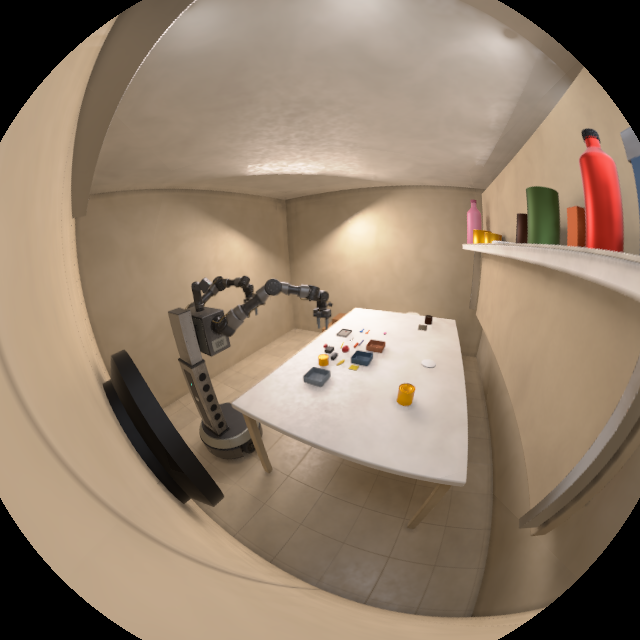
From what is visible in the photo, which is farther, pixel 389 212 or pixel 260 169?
pixel 389 212

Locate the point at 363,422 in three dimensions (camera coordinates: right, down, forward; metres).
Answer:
(0.211, 0.497, 0.977)

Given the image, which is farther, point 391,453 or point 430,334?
point 430,334

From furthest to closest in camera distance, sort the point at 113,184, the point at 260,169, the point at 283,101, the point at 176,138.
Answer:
the point at 260,169, the point at 113,184, the point at 176,138, the point at 283,101

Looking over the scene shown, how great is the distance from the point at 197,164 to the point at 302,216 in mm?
2218

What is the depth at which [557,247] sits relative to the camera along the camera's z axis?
297mm

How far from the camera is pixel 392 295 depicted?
311.9 cm

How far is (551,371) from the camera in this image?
0.52 metres

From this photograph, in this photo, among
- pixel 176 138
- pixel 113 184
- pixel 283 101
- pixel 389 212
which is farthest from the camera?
pixel 389 212

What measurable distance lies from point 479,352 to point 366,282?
2010 millimetres

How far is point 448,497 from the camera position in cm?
100.5

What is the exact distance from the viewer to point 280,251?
3566 mm

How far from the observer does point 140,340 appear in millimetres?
1738

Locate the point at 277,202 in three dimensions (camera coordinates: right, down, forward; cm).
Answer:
(-70.9, -195.9, 327.7)

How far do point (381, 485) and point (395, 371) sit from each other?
2.834ft

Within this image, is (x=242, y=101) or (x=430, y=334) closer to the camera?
(x=242, y=101)

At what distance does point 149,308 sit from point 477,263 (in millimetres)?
3595

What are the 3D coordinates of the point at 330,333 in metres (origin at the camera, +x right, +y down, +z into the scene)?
(0.097, 0.125, 2.032)

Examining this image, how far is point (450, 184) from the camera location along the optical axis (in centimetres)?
210.9

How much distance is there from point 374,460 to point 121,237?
259.3 cm

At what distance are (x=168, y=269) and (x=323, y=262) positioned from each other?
2.33 meters

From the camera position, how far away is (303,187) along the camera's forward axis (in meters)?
2.70

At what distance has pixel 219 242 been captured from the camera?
248.4 cm
